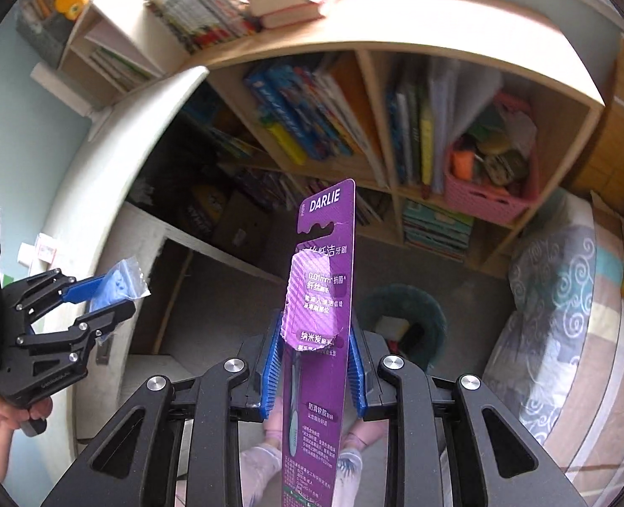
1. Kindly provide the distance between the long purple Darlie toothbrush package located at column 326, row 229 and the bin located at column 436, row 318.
Approximately 20.3 in
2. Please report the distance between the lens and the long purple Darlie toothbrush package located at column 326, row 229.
Approximately 4.5 in
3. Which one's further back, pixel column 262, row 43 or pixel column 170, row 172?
Pixel column 170, row 172
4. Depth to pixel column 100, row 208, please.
Approximately 10.5 in
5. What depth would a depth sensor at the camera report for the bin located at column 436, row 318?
Approximately 20.5 in
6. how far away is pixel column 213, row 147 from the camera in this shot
Approximately 28.3 in
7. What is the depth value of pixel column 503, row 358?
Approximately 17.3 in
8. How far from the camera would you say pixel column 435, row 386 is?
Approximately 2.6 in
